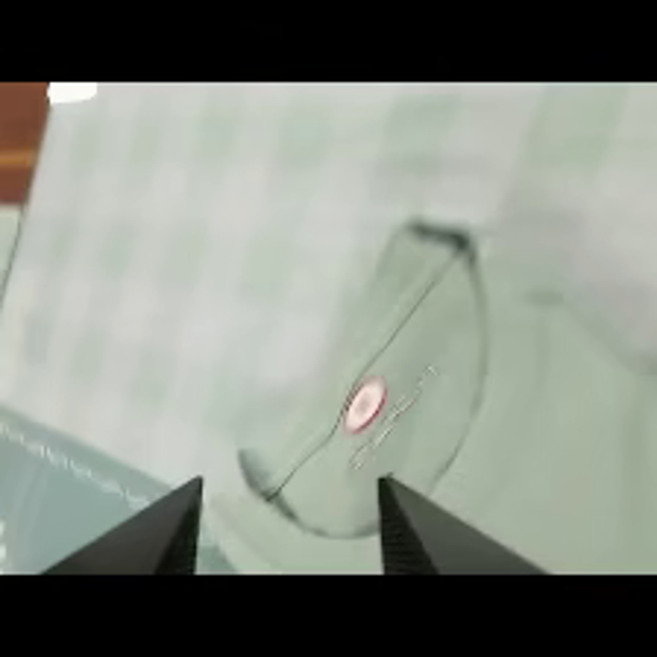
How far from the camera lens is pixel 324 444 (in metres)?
0.38

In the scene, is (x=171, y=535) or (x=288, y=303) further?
(x=288, y=303)

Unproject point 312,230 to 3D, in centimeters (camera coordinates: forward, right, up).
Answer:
(41.4, 1.7, 8.3)

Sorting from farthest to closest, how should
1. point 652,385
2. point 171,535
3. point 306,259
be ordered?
point 306,259, point 652,385, point 171,535

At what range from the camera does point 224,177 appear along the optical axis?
48.2cm

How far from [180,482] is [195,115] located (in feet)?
0.92

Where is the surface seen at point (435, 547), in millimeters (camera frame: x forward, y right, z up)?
(147, 33, -40)

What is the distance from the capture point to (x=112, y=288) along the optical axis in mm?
550

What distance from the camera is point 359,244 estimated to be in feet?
1.27

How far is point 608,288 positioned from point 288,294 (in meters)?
0.19

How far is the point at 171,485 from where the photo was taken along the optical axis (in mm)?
456

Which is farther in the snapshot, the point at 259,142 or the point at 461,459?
the point at 259,142

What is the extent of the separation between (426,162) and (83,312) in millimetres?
331

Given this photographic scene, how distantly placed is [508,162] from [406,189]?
0.06 meters

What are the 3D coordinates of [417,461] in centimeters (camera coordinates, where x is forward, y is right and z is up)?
(33.3, 6.6, -4.8)

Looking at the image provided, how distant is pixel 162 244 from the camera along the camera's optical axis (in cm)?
51.7

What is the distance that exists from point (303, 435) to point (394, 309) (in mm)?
89

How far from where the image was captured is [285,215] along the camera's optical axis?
43.2 centimetres

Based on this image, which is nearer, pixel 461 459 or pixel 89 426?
pixel 461 459

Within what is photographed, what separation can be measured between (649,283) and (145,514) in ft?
0.75

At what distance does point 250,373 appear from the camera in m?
0.43

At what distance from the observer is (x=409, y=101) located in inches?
15.12

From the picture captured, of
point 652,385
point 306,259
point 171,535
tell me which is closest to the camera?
point 171,535
